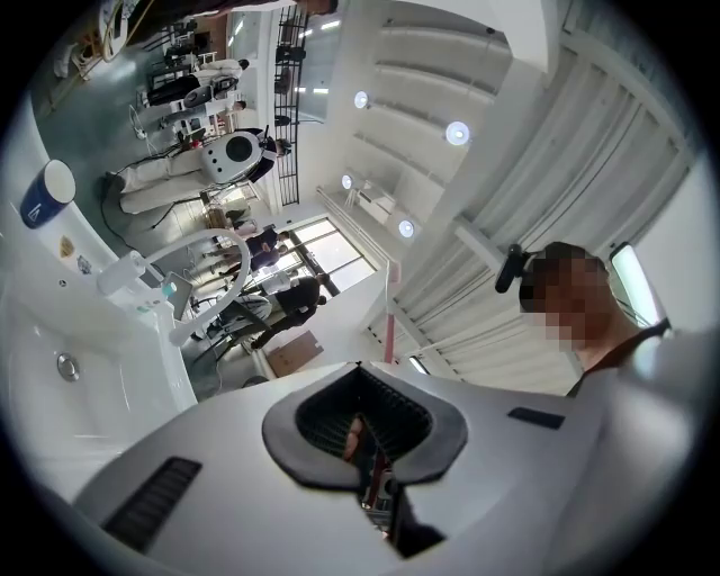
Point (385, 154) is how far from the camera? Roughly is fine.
5.1 meters.

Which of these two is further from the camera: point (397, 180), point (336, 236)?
Point (336, 236).

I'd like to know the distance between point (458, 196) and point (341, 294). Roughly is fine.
4.3 meters.

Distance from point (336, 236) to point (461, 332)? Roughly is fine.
5.9 meters.

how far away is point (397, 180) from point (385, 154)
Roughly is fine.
1.1 meters.

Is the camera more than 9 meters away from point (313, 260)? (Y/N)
N.

